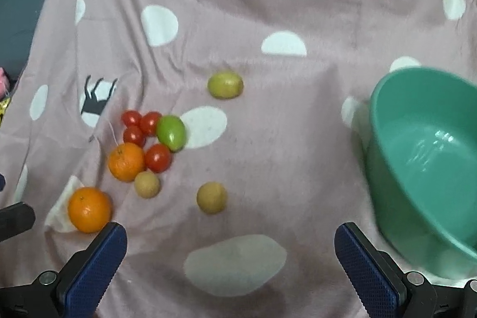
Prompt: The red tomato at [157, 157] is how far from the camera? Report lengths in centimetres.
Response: About 25.4 cm.

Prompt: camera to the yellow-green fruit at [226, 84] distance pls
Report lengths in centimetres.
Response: About 31.6 cm.

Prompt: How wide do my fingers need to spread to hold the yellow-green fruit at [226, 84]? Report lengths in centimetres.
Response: About 4.7 cm.

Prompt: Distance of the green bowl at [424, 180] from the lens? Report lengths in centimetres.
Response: About 20.4 cm.

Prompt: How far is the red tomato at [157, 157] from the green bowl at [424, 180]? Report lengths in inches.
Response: About 10.9 in.

